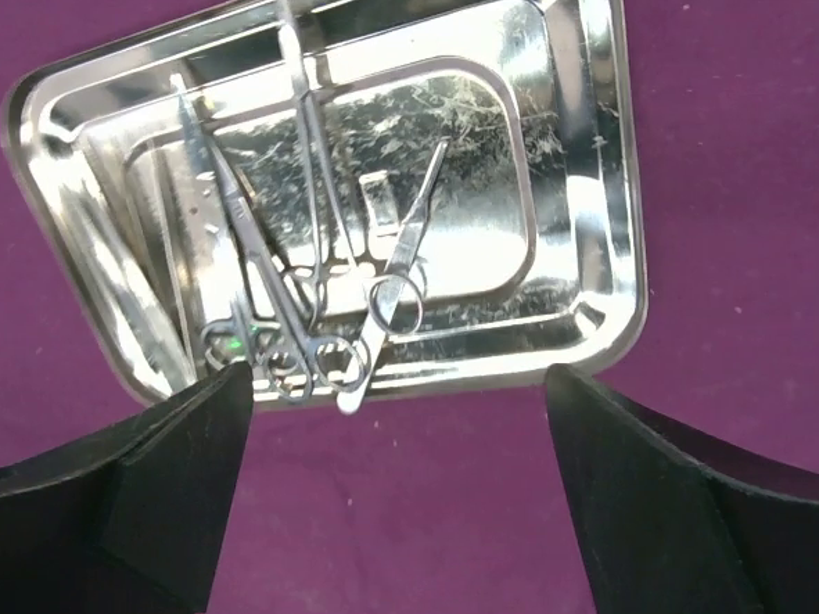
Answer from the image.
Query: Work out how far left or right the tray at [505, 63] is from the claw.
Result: 3.6 cm to the right
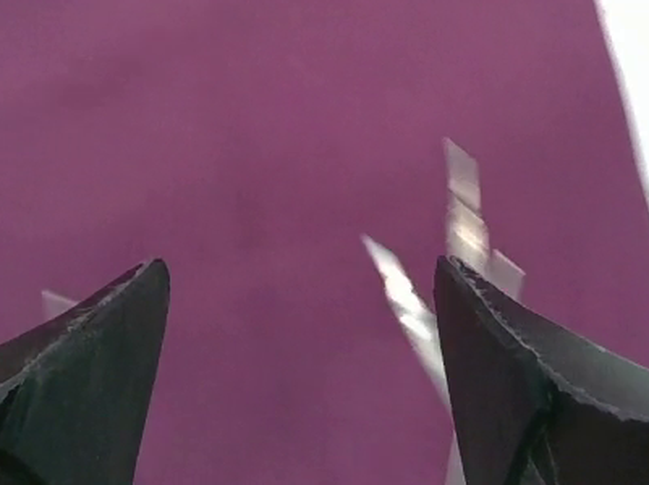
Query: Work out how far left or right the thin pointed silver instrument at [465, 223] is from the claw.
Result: 6.4 cm to the right
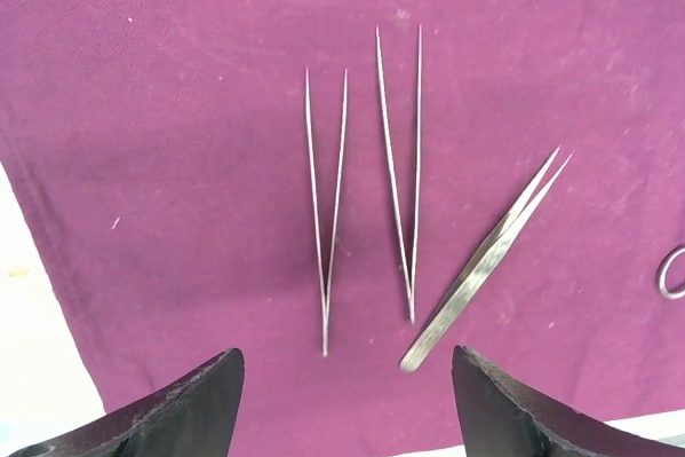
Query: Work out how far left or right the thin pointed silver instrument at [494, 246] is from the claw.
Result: 6.6 cm to the right
